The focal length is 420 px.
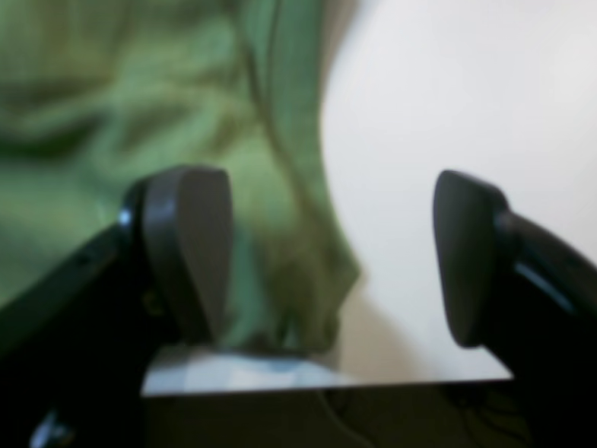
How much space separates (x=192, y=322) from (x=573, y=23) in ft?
0.741

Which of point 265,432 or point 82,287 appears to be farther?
point 265,432

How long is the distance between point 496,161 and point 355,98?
0.234 ft

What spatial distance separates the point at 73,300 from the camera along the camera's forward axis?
0.225 ft

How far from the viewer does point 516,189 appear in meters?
0.186

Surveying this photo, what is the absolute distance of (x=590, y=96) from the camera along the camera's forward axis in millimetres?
194

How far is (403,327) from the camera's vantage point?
17.4 centimetres

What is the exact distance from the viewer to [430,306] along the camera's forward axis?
17.6 cm

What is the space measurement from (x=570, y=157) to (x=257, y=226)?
6.01 inches

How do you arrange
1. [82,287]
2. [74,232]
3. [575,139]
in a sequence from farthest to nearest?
[575,139] > [74,232] > [82,287]

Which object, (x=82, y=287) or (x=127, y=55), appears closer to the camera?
(x=82, y=287)

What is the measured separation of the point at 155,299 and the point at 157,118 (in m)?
0.088

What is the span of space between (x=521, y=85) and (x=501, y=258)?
6.01 inches

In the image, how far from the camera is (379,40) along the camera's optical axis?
0.183m

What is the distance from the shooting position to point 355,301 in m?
0.172

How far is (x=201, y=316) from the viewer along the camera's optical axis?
0.088m

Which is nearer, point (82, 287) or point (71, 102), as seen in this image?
point (82, 287)

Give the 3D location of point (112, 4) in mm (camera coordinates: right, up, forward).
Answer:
(-72, 85, 169)

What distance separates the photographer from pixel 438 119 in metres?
0.184

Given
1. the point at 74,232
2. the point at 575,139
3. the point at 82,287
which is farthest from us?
the point at 575,139

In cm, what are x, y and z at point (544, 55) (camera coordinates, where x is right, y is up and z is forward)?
(11.9, 8.1, 19.3)

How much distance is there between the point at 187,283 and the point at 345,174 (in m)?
0.107

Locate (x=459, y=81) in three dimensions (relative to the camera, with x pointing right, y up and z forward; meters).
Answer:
(0.074, 0.065, 0.187)
